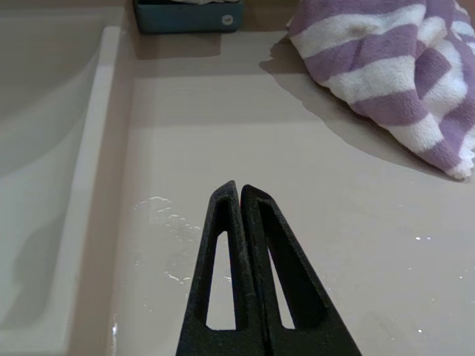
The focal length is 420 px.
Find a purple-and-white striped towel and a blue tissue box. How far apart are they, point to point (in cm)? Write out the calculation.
Purple-and-white striped towel: at (382, 35), depth: about 32.5 cm
Blue tissue box: at (162, 15), depth: about 42.5 cm
Gap across the image: about 19.4 cm
Depth gap = 42.5 - 32.5 = 10.0 cm
Distance = sqrt(gap across the image^2 + depth gap^2) = sqrt(19.4^2 + 10.0^2) = 21.8 cm
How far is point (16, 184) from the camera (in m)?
0.36
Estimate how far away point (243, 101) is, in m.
0.39
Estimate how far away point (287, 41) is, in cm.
44.9
